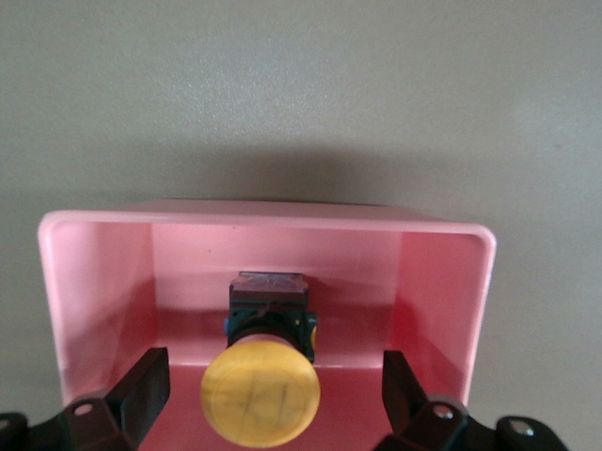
yellow cap (x, y): (261,394)
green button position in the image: not in the image
the spot at pixel (195,296) distance from lens (meters): 0.192
